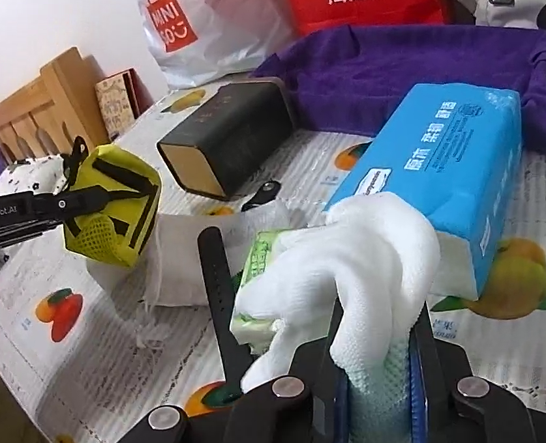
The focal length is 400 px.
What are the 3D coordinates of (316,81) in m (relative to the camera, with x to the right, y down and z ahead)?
(0.050, -0.175, 0.480)

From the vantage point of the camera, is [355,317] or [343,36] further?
[343,36]

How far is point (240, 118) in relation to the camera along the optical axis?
360mm

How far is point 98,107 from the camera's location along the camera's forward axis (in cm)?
104.9

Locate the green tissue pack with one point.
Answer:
[257,254]

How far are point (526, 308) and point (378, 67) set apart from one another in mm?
373

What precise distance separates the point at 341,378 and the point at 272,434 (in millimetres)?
24

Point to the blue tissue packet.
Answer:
(437,169)

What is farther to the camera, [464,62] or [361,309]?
[464,62]

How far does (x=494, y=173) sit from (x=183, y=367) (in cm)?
22.9

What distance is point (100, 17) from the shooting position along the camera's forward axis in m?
0.895

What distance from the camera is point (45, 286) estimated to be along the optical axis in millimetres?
393

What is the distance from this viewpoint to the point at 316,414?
73 mm

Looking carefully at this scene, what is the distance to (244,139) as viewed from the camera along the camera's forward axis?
36.8 cm

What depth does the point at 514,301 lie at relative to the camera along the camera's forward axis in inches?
7.50

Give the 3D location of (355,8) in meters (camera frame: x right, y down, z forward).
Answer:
(0.102, -0.304, 0.505)

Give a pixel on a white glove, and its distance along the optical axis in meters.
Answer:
[364,258], 0.104 meters

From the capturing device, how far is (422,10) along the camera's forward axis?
461 mm

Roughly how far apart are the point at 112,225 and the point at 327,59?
1.222 ft

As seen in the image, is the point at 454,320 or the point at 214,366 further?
the point at 214,366
